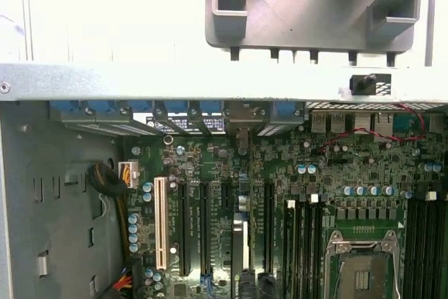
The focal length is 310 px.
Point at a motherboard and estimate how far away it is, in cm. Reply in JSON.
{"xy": [302, 208], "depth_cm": 29.4}
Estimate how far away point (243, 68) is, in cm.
13.9
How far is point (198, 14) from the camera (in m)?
0.294
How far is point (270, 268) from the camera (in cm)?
30.0
